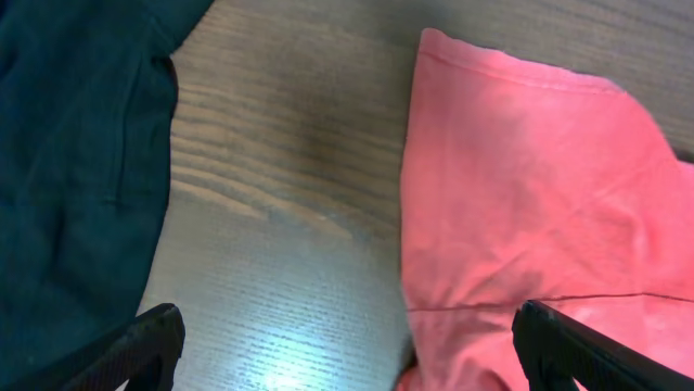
I'm aiming for the shirt @ (521, 186): left or right from here?
right

The dark cloth @ (65, 163) on the left side of the tool? Reply YES or NO.
YES

Given the gripper's current pointing direction, how far ahead of the fingertips is the dark cloth @ (65, 163)? A rough figure will do.
15 cm

Depth reading at the shirt @ (521, 186)? A rough figure will do.
24 cm

